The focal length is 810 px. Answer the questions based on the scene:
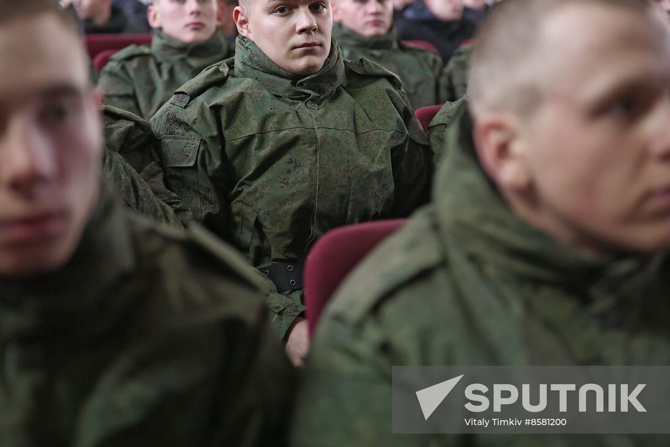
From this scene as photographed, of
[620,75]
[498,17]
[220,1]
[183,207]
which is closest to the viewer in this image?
[620,75]

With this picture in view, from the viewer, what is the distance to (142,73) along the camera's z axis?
342 cm

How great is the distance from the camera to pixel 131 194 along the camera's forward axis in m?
1.74

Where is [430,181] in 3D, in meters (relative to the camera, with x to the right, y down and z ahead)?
(0.27, -0.12, 2.25)

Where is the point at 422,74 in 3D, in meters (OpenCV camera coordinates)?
(0.43, -0.72, 3.90)

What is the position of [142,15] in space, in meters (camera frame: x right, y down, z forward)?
(-1.81, -1.96, 7.64)

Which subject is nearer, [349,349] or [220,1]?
[349,349]

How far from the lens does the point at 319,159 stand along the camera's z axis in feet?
6.88

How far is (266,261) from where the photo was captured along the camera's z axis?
2.15 m

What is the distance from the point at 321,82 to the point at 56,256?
1435mm

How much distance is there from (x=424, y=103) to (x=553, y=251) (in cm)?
296

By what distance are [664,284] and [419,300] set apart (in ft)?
1.00

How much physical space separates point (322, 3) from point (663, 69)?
4.99 feet

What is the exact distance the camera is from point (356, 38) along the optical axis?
12.7ft

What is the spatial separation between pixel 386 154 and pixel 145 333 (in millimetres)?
1325

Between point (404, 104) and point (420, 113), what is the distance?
215mm

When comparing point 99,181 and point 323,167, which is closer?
point 99,181

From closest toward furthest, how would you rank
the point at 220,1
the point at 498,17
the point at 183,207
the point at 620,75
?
1. the point at 620,75
2. the point at 498,17
3. the point at 183,207
4. the point at 220,1

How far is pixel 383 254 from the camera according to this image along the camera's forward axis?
100cm

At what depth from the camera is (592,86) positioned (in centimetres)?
84

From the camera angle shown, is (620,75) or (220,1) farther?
(220,1)

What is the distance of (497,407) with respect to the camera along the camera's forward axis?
3.08ft

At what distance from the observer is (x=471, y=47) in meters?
3.74
